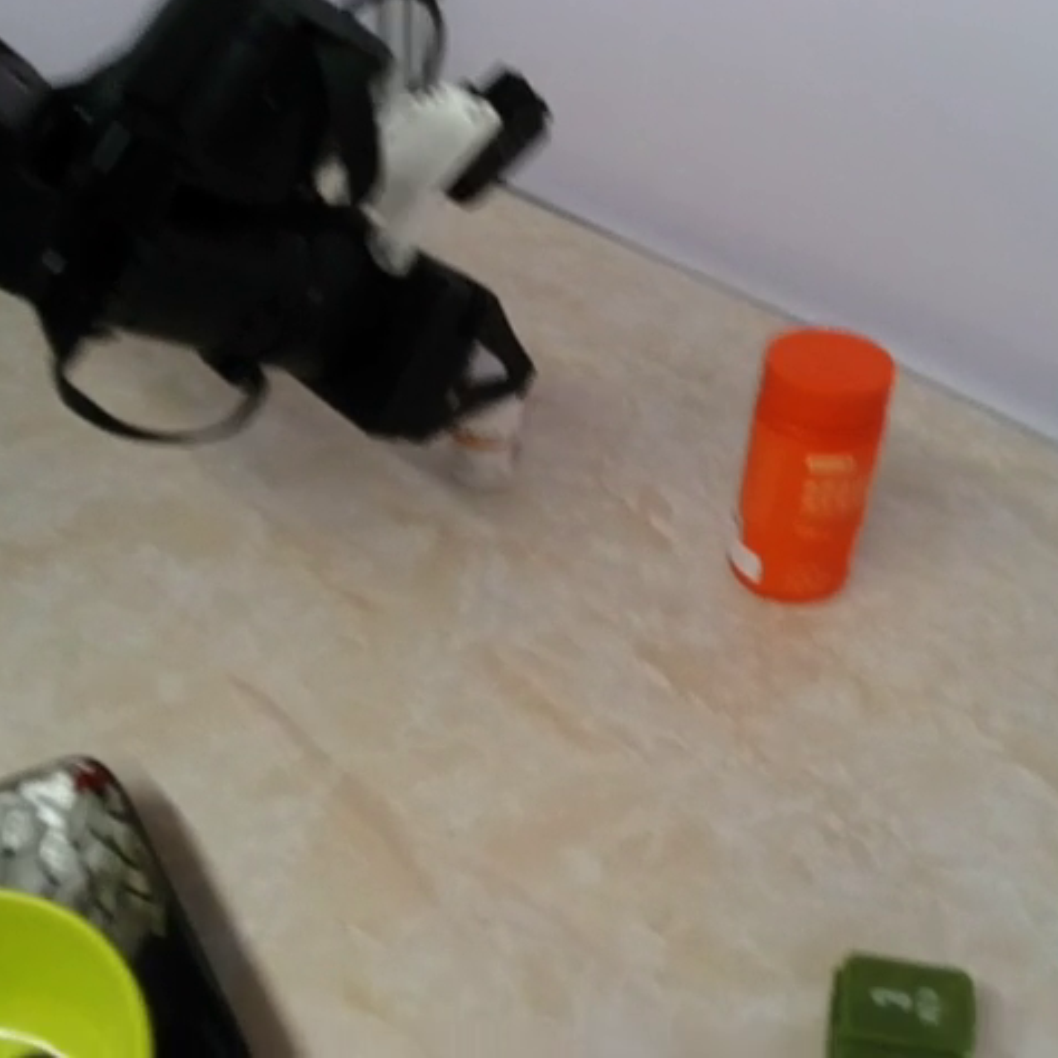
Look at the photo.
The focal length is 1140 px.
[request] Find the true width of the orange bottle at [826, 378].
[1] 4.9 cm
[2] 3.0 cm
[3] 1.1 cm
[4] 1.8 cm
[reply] [1] 4.9 cm
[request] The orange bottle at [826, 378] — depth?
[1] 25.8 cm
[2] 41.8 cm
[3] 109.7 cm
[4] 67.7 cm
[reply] [2] 41.8 cm
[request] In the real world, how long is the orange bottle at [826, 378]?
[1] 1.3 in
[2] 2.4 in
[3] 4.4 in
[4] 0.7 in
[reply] [3] 4.4 in
